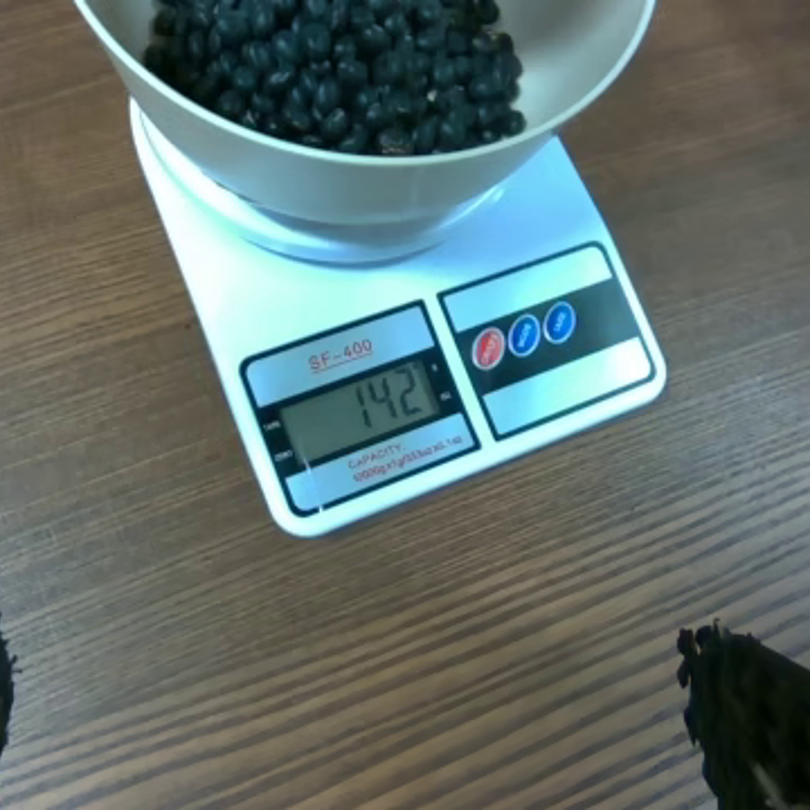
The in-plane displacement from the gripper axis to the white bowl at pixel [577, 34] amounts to 7 cm right and 8 cm up.
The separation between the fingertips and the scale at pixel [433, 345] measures 17 cm.
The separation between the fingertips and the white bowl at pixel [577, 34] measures 22 cm.
